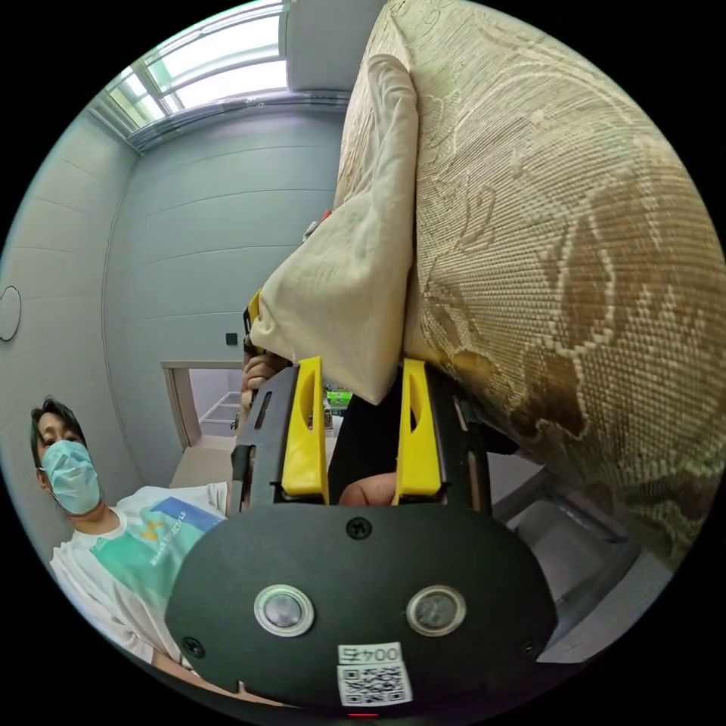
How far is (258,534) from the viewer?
0.041 m

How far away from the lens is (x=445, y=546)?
40 mm

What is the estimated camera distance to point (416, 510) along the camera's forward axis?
0.048 m

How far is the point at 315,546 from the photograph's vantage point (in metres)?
0.040

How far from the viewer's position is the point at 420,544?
0.041m

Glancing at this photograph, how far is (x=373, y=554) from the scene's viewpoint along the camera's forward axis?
39mm

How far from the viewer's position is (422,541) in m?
0.041

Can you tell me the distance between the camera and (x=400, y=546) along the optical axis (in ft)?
0.133

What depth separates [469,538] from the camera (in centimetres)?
4.0
